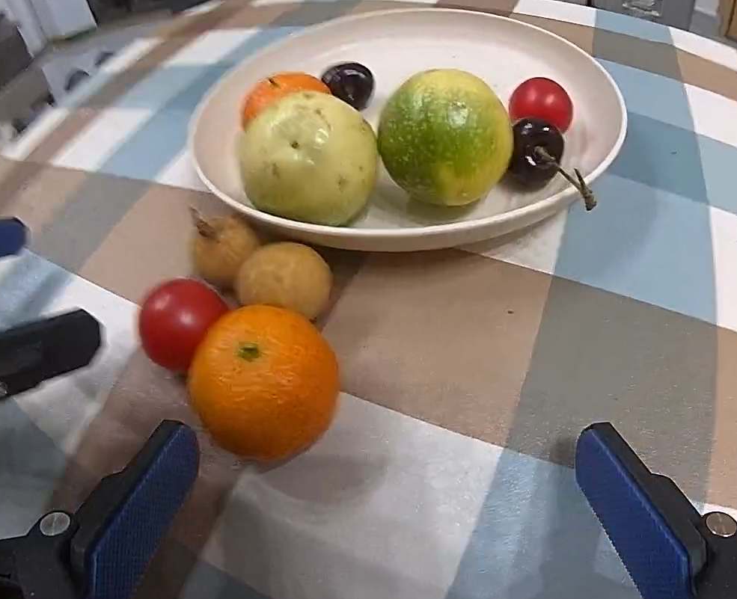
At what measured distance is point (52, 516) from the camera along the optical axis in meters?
0.066

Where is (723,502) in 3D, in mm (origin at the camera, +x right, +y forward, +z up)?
(118, 108, -68)

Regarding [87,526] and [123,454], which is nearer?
[87,526]

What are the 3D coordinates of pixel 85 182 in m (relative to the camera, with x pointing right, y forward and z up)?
(-0.197, 0.268, 0.081)

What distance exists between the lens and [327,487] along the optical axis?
135 millimetres

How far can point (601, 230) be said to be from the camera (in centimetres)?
17.9

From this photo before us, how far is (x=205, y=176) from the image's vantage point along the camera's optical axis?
186 mm

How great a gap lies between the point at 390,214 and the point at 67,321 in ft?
0.437

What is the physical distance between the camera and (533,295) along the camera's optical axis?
16.6 centimetres

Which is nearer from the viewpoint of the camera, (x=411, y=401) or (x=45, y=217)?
(x=411, y=401)

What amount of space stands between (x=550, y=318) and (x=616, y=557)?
8.8 centimetres

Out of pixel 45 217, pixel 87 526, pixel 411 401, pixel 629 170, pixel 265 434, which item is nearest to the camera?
pixel 87 526

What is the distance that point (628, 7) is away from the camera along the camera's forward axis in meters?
1.197

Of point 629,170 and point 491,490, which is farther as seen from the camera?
point 629,170

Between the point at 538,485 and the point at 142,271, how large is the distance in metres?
0.194

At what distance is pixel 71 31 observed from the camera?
2.670m

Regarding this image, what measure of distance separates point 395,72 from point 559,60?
0.107 m

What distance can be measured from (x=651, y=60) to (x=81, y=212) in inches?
16.59

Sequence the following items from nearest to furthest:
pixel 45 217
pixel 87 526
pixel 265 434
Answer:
pixel 87 526 < pixel 265 434 < pixel 45 217

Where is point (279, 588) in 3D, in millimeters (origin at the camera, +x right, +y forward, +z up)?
(-28, 118, -87)

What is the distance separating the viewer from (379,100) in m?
0.257

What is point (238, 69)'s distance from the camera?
246mm

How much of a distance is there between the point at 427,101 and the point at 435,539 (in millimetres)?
147
